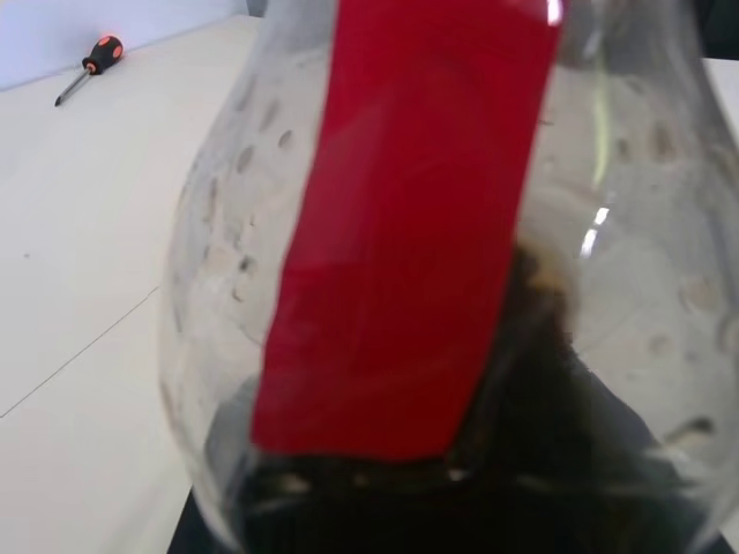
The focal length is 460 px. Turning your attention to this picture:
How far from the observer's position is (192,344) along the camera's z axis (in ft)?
0.509

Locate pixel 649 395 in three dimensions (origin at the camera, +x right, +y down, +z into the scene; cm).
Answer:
(7.4, 3.1, 12.1)

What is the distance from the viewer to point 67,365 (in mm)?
230

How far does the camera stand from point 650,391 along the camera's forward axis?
0.122 meters

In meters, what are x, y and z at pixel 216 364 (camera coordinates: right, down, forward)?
(-0.048, 0.027, 0.145)

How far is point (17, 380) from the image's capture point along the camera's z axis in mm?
225

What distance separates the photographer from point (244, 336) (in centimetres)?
14.5

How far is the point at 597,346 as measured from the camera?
0.131 m

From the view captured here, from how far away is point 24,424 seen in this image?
0.677 feet

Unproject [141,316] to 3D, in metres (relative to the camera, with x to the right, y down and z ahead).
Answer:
(-0.127, 0.020, 0.255)

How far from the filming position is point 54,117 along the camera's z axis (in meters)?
0.483

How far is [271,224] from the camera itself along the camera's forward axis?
0.159 m
